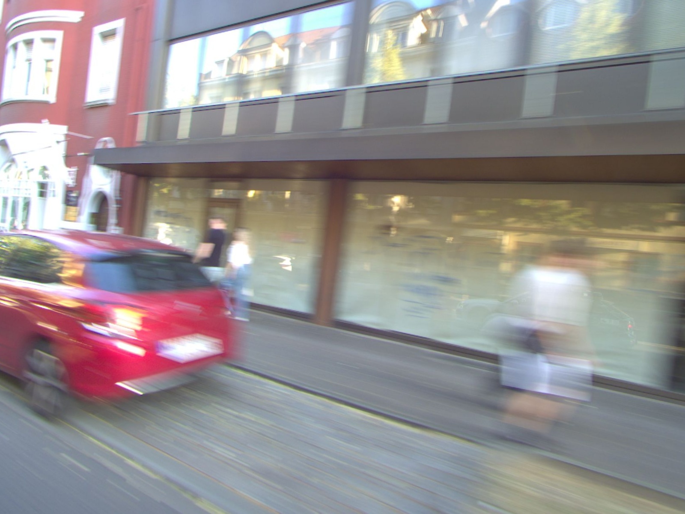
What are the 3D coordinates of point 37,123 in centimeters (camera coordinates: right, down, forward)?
(-970, -408, 1321)

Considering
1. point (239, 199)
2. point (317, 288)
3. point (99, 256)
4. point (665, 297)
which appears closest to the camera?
point (99, 256)

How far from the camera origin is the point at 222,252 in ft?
23.9

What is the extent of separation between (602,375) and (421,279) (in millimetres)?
2876

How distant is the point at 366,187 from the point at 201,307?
4.73 m

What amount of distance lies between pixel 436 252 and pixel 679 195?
10.7 feet

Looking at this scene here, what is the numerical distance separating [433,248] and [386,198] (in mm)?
1279

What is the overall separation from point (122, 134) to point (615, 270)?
11888 mm

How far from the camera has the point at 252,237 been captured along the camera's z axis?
7.99 metres

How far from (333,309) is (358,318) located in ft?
1.75

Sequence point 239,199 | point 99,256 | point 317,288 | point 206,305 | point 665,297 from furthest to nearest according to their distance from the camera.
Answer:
point 239,199
point 317,288
point 665,297
point 206,305
point 99,256

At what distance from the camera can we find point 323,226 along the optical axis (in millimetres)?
8235

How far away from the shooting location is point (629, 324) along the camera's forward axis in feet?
19.1

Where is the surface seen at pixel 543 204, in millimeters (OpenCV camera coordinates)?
(2989, -745, 6428)

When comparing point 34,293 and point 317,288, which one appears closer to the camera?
point 34,293

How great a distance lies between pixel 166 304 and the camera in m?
3.54

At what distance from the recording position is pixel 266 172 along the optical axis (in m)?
8.34

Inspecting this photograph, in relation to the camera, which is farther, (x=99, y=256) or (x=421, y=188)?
(x=421, y=188)

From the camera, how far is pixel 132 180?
11194 millimetres

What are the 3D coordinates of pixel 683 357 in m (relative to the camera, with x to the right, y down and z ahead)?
(5.80, 1.66, 7.38)

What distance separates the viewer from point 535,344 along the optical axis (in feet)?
11.2

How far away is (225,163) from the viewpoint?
8.01 meters
